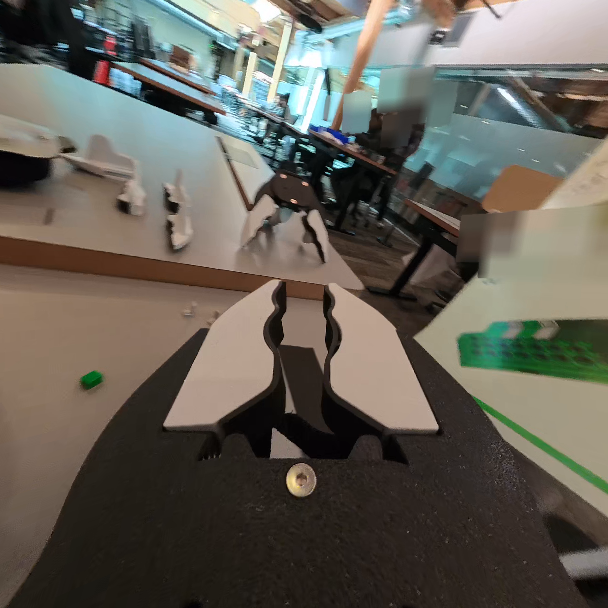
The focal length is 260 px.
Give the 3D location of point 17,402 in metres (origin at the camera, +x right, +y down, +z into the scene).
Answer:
(-0.191, 0.066, 0.170)

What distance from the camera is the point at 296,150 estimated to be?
4.430 metres

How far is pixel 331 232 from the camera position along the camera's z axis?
3.036m

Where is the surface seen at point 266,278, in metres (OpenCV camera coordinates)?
(-0.052, -0.036, 0.358)

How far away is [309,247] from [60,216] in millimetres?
356

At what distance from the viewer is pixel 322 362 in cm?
31.0

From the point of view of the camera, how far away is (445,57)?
13.555ft

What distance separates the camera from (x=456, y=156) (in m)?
3.965

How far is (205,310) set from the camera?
0.303 metres

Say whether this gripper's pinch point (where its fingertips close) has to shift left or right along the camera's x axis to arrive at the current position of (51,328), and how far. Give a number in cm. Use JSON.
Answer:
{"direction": "left", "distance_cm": 21.5}

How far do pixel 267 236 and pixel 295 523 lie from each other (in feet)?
1.499

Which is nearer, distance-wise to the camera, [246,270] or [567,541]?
[246,270]

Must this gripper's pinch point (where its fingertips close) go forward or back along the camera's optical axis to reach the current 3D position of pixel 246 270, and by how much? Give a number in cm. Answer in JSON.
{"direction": "forward", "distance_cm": 20.6}

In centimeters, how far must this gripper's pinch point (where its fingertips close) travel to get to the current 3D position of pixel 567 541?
150.2

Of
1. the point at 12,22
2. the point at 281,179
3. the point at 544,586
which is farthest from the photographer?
the point at 12,22

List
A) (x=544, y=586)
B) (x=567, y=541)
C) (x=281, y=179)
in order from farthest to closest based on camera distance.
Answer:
(x=567, y=541), (x=281, y=179), (x=544, y=586)

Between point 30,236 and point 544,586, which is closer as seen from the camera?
point 544,586

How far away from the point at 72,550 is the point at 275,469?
0.118ft

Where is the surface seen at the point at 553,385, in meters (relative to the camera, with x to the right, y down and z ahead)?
(0.095, 0.031, 0.097)

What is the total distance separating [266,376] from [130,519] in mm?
40

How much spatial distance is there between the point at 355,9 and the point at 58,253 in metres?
5.642

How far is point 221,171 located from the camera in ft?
2.265

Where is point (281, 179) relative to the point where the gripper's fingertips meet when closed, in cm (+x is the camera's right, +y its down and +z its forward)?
(-3.6, -19.2, 26.9)

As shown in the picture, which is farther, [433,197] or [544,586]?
[433,197]

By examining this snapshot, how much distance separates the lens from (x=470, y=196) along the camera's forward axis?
3.762 metres

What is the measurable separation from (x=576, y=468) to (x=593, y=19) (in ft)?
15.975

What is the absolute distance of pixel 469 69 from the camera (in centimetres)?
385.8
